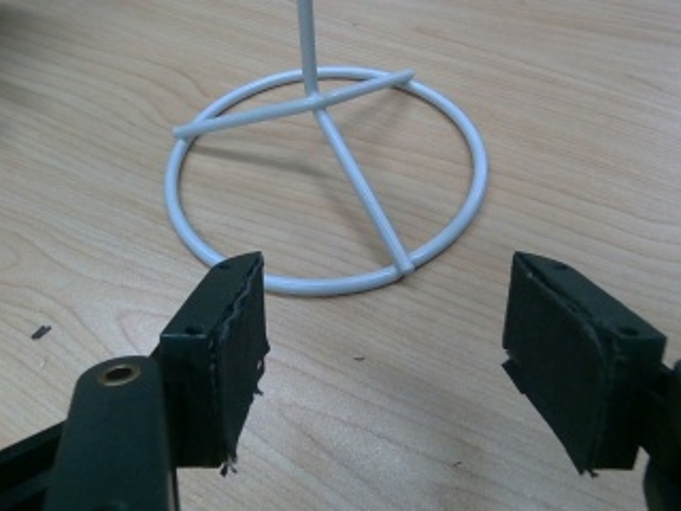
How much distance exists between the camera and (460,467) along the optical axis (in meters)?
0.127

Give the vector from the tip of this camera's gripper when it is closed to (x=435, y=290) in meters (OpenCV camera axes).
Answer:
(0.023, 0.006, 0.048)

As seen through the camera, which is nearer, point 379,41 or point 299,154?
point 299,154

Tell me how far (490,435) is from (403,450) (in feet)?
0.083

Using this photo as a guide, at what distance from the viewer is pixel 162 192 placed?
19.5 cm

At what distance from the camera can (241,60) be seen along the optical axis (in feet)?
0.833

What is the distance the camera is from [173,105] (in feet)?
0.760

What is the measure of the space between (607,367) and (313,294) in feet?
0.342

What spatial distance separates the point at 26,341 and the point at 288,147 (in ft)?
0.409

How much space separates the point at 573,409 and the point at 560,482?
6.1 cm

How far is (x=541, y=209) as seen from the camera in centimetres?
18.0

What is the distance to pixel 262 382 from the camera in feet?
0.472

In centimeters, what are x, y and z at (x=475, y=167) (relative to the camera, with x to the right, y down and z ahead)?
(5.5, -3.6, 18.9)

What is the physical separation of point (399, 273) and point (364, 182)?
0.037m

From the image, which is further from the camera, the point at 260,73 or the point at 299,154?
the point at 260,73

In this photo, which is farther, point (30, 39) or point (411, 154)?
point (30, 39)

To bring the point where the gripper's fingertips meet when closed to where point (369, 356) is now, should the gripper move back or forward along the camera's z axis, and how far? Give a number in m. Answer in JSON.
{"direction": "forward", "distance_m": 0.035}

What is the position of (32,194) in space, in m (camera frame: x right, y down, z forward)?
(-0.132, -0.026, 0.198)

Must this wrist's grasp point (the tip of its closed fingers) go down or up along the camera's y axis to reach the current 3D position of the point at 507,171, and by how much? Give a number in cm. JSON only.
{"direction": "up", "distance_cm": 4.2}

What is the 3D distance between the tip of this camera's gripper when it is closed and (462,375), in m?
0.051

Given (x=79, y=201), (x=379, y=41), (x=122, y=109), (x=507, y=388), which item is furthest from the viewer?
(x=379, y=41)

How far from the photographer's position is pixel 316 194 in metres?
0.191

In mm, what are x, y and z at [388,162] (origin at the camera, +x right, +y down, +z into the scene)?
(21, -40, 199)

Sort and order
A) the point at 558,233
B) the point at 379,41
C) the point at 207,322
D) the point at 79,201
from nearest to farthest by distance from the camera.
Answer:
the point at 207,322 < the point at 558,233 < the point at 79,201 < the point at 379,41

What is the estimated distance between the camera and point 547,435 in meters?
0.130

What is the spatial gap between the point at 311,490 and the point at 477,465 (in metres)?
0.046

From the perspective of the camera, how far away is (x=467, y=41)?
10.04 inches
